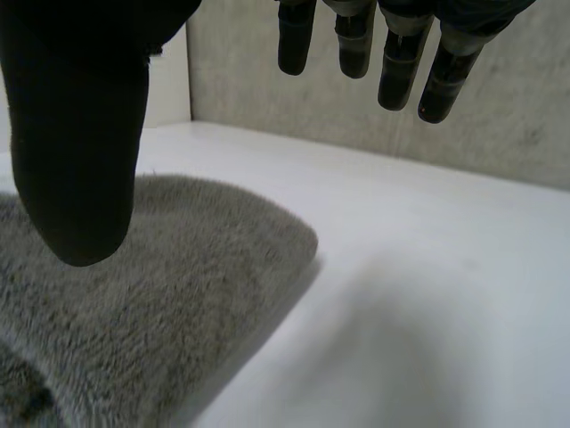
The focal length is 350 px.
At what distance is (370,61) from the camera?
25.61 inches

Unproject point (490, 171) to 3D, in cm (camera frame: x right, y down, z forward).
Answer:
(35.2, -6.7, 58.9)

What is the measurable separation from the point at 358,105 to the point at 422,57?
0.462ft

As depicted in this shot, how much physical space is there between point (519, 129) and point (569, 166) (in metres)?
0.088

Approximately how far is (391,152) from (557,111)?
0.848ft

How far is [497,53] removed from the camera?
53.7cm

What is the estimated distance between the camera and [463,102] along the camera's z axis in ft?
1.909

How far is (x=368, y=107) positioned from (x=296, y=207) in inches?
14.09

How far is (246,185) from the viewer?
48.9 cm

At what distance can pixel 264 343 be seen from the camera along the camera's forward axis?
0.721ft

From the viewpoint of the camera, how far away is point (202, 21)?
85.9cm

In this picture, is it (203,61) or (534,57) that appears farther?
(203,61)

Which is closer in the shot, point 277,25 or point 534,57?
point 534,57

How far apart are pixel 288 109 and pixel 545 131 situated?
48.0cm

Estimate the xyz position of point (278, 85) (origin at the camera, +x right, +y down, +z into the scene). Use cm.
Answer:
(-0.8, -28.2, 78.7)

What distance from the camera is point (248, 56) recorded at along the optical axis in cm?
81.1

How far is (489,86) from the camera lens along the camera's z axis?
1.822 ft

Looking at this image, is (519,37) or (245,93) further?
(245,93)

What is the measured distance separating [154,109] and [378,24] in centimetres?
54.5

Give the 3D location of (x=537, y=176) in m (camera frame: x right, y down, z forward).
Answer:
(0.406, -0.056, 0.552)

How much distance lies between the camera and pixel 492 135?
0.572m
